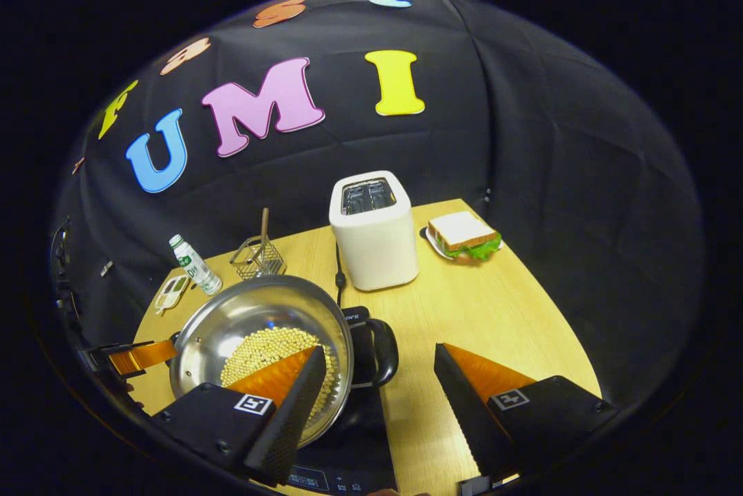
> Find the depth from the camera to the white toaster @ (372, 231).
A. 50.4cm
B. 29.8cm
B
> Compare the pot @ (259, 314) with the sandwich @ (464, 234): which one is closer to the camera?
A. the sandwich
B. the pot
B
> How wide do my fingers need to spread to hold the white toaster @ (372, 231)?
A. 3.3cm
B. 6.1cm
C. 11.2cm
C
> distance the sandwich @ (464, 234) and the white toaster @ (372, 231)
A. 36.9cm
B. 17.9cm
B
